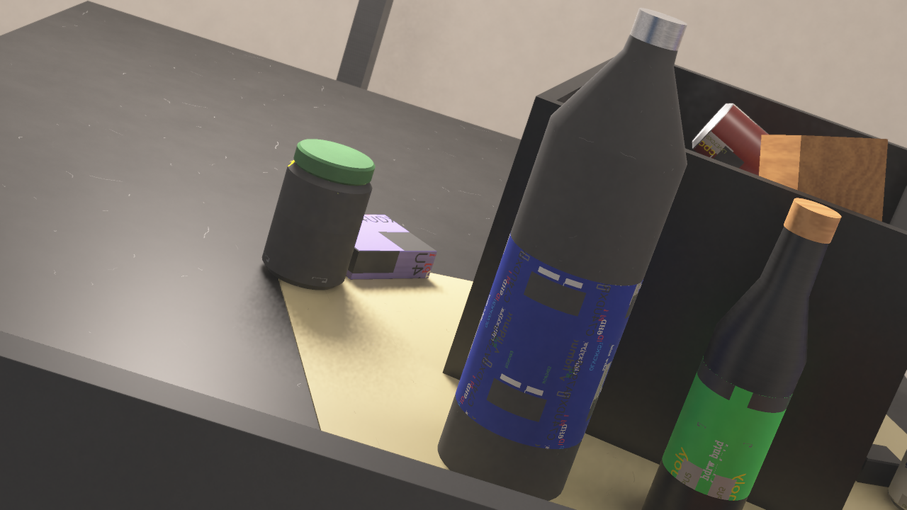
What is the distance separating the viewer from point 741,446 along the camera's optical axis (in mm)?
836

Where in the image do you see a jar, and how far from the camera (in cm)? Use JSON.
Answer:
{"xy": [319, 214], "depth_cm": 104.4}

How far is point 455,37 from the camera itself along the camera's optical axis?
4062 mm

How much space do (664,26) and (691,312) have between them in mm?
236

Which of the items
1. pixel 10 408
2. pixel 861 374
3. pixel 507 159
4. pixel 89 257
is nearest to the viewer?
pixel 10 408

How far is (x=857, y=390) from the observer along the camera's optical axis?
2.993 feet

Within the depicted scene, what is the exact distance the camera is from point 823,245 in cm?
81.2

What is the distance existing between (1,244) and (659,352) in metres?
0.482

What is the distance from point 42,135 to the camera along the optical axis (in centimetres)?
122.3

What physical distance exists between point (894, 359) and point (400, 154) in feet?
2.487

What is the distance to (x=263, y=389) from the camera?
88.7 centimetres

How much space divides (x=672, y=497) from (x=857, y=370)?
6.40 inches

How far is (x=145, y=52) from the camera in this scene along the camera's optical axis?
1618mm

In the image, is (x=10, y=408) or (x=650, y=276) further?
(x=650, y=276)

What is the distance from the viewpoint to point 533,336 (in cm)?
81.3

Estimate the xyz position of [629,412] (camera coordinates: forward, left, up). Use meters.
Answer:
(0.963, -0.127, -0.113)

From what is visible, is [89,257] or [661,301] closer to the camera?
[661,301]

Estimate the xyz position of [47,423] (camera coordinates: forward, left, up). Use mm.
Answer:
(525, 159, -66)
